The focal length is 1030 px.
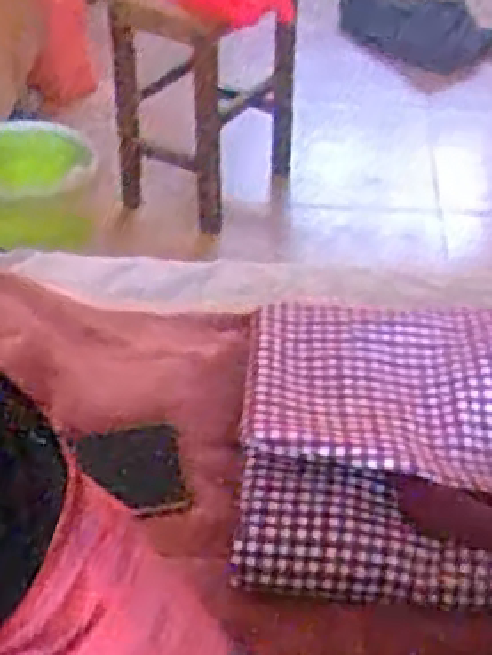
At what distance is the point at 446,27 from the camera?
7.678 feet

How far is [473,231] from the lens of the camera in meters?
2.244

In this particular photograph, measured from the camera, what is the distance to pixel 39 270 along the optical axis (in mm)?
976

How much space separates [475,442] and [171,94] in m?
1.616

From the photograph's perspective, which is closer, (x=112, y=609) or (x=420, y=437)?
(x=112, y=609)

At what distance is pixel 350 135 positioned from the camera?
2344 millimetres

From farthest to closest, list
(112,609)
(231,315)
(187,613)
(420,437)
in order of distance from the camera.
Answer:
(231,315) → (420,437) → (187,613) → (112,609)

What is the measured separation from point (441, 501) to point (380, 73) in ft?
6.185

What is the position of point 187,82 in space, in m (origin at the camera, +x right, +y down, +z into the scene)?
(-0.114, -0.488, 2.120)

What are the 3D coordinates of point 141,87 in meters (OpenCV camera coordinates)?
(-0.211, -0.488, 2.174)

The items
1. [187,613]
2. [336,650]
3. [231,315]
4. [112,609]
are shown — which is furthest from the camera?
[231,315]

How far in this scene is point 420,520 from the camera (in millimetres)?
654

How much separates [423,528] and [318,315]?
20.1 cm

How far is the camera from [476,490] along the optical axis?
0.645 metres

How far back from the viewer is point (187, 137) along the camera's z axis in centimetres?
218.5

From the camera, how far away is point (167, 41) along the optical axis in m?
2.122

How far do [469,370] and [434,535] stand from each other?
134 mm

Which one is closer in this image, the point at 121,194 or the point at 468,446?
the point at 468,446

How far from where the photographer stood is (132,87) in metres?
2.182

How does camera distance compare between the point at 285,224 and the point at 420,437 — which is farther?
the point at 285,224

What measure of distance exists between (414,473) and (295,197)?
1.790 metres

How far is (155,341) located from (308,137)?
1.596 metres

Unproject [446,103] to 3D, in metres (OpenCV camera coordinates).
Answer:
(0.445, -0.494, 2.288)
